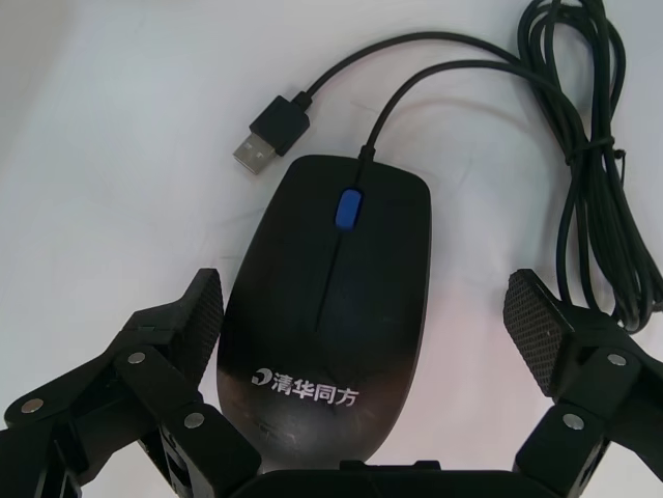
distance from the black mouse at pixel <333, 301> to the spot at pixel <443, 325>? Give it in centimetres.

6.3 cm

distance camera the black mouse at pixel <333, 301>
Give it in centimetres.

12.5 cm

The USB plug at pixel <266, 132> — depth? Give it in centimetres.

17.4 cm

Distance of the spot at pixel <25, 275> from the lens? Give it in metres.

0.184 m

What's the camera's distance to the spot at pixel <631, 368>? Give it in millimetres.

95 mm

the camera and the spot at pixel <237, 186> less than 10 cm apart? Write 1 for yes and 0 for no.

0

